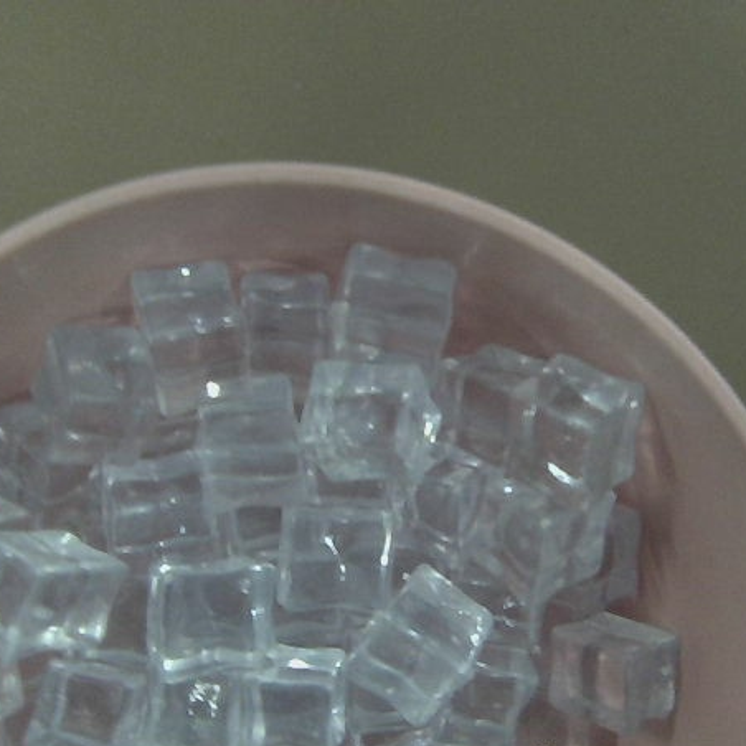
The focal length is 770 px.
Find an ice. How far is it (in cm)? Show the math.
Pixel: (415, 652)
Edge pixels: (383, 697), (463, 594)
Size in the image = sqrt((463 - 383)**2 + (697 - 594)**2) = 130 px
True size ~ 3.0 cm
Depth = focal length * true size / size in the image = 770 * 3.0 / 130 = 17.8 cm
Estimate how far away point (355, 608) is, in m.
0.172
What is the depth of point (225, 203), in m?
0.151
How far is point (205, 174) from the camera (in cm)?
14.9
